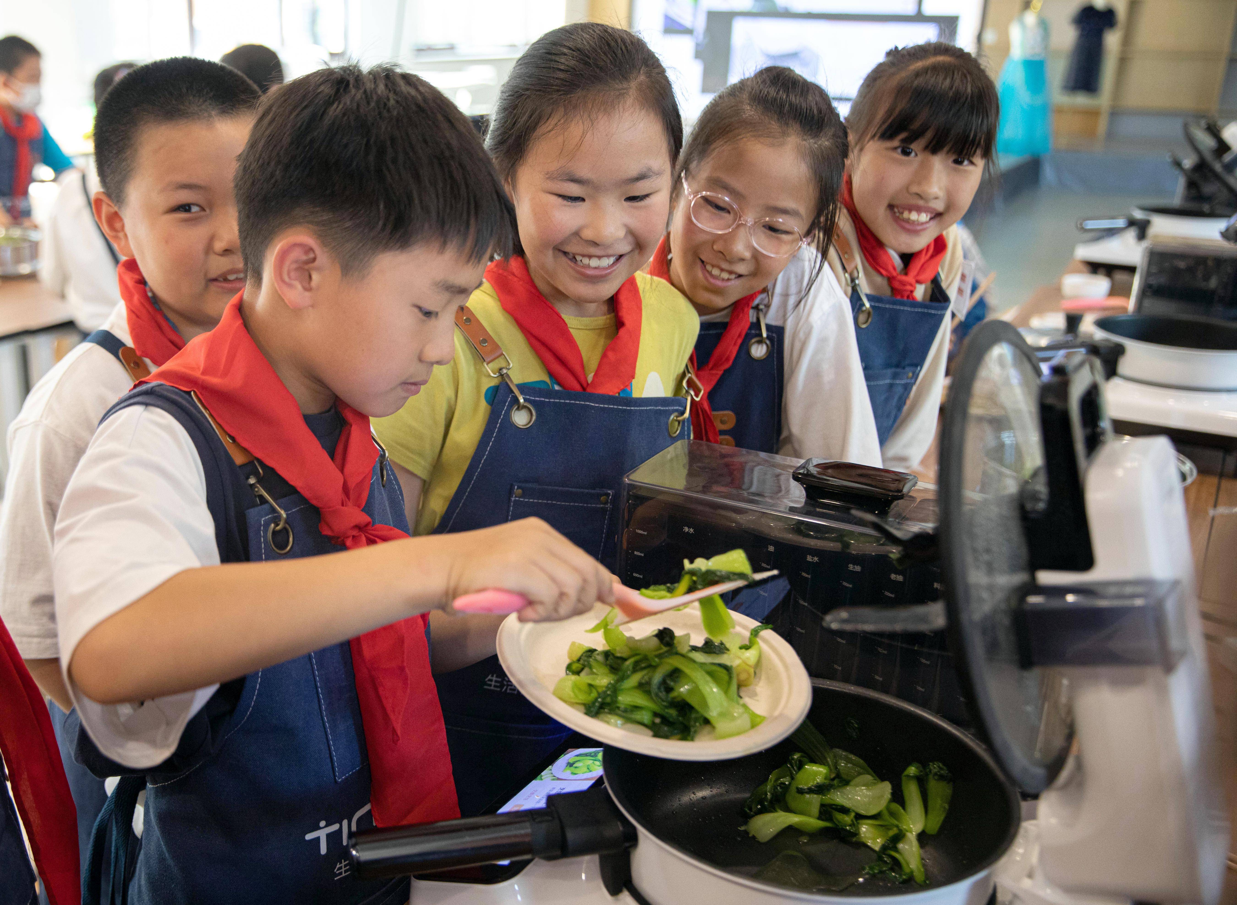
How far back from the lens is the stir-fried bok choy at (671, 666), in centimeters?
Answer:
88.6
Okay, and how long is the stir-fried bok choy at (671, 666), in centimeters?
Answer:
15.3
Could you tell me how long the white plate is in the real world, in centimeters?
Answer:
21.9
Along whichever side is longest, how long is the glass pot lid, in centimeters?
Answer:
25.1
